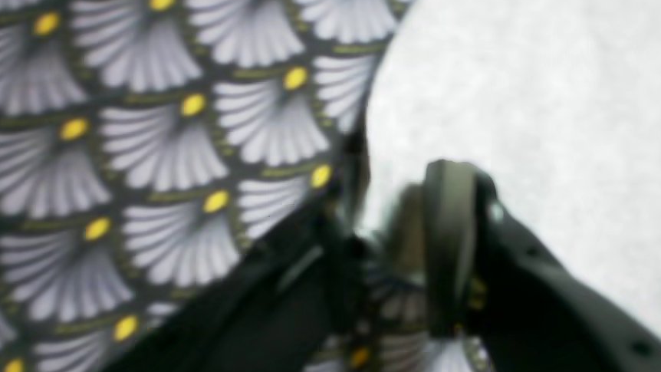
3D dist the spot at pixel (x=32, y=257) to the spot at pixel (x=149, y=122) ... 0.043 metres
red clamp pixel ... not in this picture
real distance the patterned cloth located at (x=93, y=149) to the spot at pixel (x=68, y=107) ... 0.011 metres
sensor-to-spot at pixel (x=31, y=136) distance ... 0.113 metres
